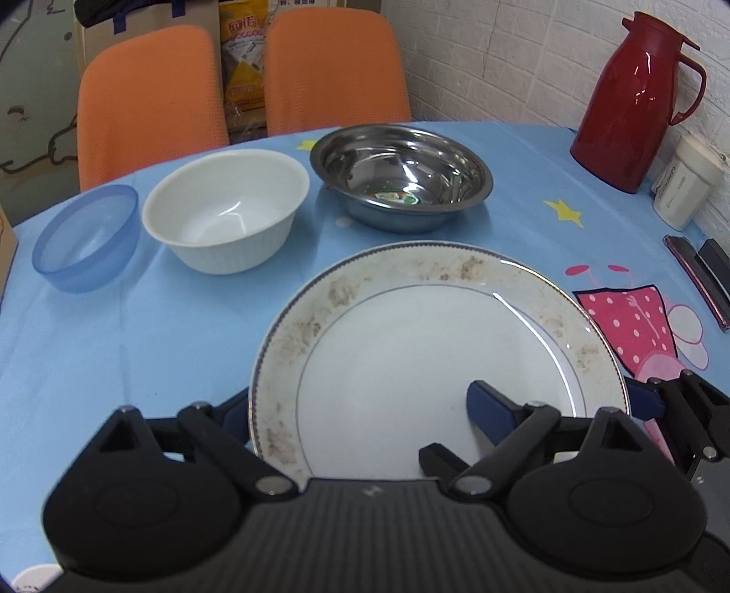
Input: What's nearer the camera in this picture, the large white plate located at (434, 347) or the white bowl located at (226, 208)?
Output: large white plate
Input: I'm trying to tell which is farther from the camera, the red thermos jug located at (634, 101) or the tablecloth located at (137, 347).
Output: red thermos jug
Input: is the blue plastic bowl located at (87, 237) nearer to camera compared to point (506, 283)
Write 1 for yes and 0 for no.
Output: 0
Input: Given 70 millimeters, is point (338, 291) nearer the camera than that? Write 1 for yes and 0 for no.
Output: 0
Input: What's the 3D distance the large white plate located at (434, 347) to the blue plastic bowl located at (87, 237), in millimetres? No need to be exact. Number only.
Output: 297
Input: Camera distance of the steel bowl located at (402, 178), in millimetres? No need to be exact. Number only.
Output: 284
